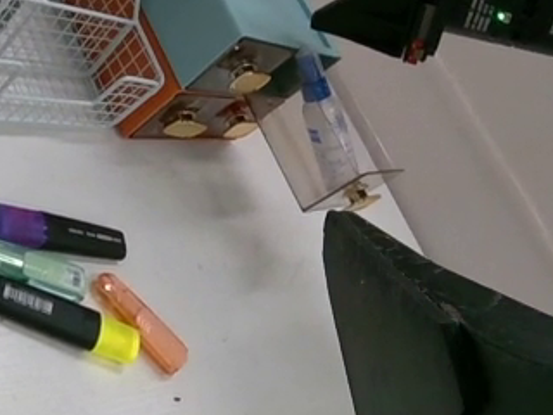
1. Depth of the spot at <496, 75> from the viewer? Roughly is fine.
Around 0.89 metres.
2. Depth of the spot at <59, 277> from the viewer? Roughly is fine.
Around 0.43 metres.
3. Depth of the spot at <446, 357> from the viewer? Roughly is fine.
Around 0.09 metres.
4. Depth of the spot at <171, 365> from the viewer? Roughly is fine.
Around 0.47 metres.
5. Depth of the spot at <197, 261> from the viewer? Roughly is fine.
Around 0.57 metres.
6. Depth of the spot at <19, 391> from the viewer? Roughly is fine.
Around 0.38 metres.
